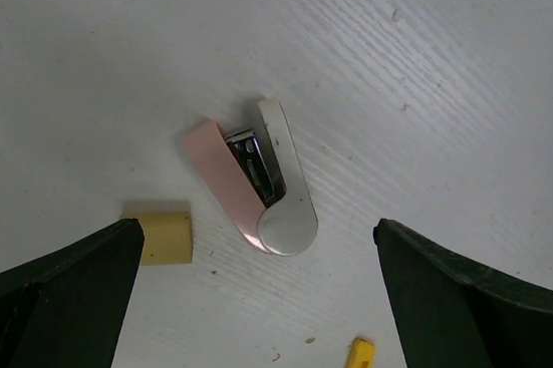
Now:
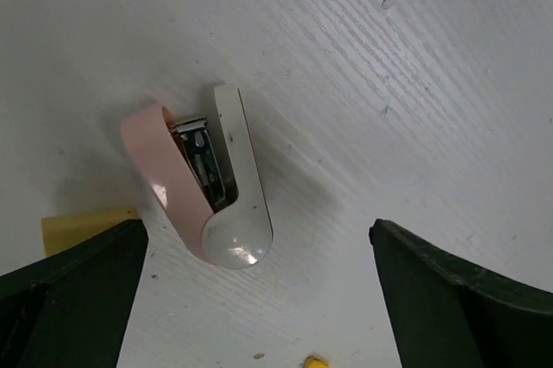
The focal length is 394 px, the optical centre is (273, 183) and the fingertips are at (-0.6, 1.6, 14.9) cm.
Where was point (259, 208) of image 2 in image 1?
[304, 200]
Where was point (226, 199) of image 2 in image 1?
[275, 195]
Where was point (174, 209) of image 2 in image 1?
[231, 207]
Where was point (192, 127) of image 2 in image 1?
[242, 137]
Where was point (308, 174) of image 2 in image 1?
[342, 170]
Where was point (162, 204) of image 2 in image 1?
[219, 204]
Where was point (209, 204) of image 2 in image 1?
[261, 200]
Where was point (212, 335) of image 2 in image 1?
[267, 323]
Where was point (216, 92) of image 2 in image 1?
[260, 106]
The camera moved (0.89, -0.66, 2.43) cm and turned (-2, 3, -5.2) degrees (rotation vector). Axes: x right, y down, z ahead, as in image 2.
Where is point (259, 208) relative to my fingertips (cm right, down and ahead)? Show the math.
Same point in image 1: (304, 200)
Lens distortion: small
With the camera's turn undone = (304, 200) rotated by (2, -3, 5.2) degrees = (282, 188)
Disparity in x = 282 − 259 = 23 px
Pixels from centre = 282 − 273 = 9 px
Depth = (focal length × move right − pixels from centre × move ahead) ÷ disparity = (394 × 0.89 − 9 × 2.43) ÷ 23 = (350.66 − 21.87) ÷ 23 = 328.79 ÷ 23 = 14.3 cm
Right of the camera = (x − centre x) × depth ÷ focal length = (259 − 273) × 14.3 ÷ 394 = -0.5 cm
Down from the camera = (y − centre y) × depth ÷ focal length = (208 − 183) × 14.3 ÷ 394 = 0.9 cm
Offset = (right, down, depth) − fingertips = (-0.5, 0.9, 14.3) − (-0.6, 1.6, 14.9) = (0.1, -0.7, -0.6) cm
Between the fingers? yes
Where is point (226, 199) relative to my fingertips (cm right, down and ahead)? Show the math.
Same point in image 1: (275, 195)
Lens distortion: small
With the camera's turn undone = (275, 195) rotated by (2, -3, 5.2) degrees = (254, 180)
Disparity in x = 254 − 226 = 28 px
Pixels from centre = 254 − 273 = -19 px
Depth = (focal length × move right − pixels from centre × move ahead) ÷ disparity = (394 × 0.89 − (-19) × 2.43) ÷ 28 = (350.66 − (-46.17)) ÷ 28 = 396.83 ÷ 28 = 14.2 cm
Right of the camera = (x − centre x) × depth ÷ focal length = (226 − 273) × 14.2 ÷ 394 = -1.7 cm
Down from the camera = (y − centre y) × depth ÷ focal length = (199 − 183) × 14.2 ÷ 394 = 0.6 cm
Offset = (right, down, depth) − fingertips = (-1.7, 0.6, 14.2) − (-0.6, 1.6, 14.9) = (-1.1, -1.0, -0.7) cm
Between the fingers? maybe
